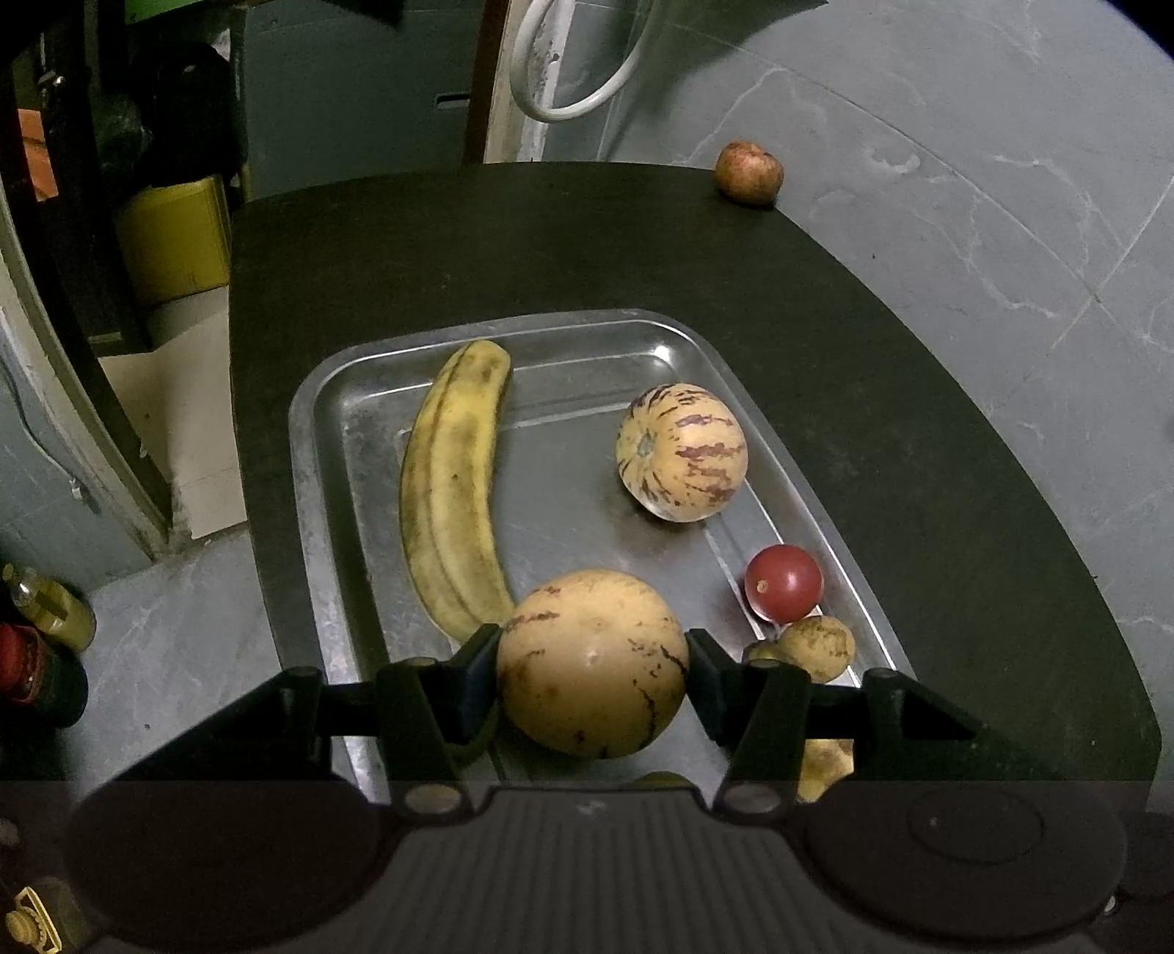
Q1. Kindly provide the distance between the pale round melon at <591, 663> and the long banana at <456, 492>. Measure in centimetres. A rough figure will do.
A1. distance from the pale round melon at <591, 663> to the long banana at <456, 492> is roughly 8 cm

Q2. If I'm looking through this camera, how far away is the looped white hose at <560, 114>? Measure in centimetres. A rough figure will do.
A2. From the lens, the looped white hose at <560, 114> is about 50 cm away.

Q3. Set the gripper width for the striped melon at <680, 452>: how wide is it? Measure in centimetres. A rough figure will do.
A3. The striped melon at <680, 452> is roughly 5 cm across.

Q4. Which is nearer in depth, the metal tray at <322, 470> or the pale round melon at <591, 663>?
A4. When the metal tray at <322, 470> and the pale round melon at <591, 663> are compared by distance to the camera, the closer is the pale round melon.

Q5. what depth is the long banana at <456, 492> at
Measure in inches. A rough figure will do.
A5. The depth of the long banana at <456, 492> is 7 in.

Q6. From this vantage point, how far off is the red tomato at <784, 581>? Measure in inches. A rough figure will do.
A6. Along the camera's viewing axis, the red tomato at <784, 581> is 7 in out.

